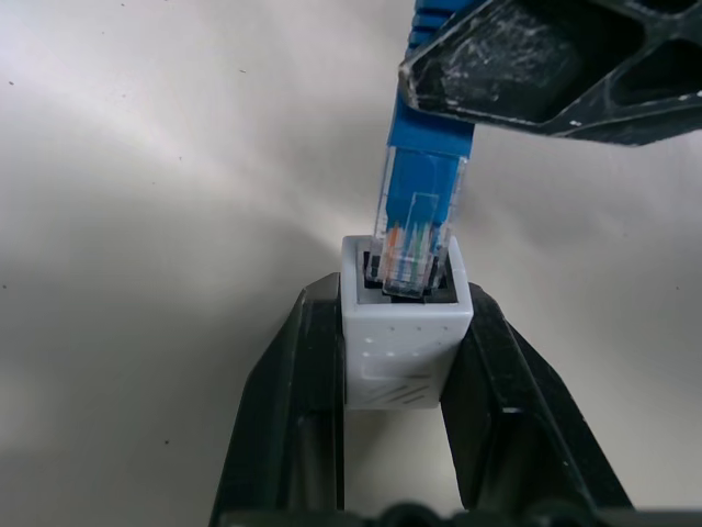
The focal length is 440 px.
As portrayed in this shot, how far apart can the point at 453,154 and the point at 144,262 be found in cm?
7.3

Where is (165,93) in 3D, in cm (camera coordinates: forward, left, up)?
(11.7, 5.1, 4.7)

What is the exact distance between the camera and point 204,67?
0.12 metres

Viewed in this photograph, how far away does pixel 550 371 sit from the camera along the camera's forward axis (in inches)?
2.61

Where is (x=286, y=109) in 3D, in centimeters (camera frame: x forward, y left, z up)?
(12.4, 1.8, 4.5)

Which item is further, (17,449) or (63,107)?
(63,107)

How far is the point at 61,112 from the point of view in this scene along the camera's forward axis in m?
0.11

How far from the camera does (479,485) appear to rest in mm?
67

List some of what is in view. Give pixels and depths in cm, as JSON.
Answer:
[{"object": "white coupler", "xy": [403, 328], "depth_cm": 7.0}]

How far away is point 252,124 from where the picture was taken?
0.12m

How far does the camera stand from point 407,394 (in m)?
0.08

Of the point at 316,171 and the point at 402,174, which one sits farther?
the point at 316,171

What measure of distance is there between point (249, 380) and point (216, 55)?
10.2 centimetres

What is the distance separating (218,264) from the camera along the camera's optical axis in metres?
0.10

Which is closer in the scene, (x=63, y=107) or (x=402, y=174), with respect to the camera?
(x=402, y=174)

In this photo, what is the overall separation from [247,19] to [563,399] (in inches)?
5.36

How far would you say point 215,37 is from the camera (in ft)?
0.42
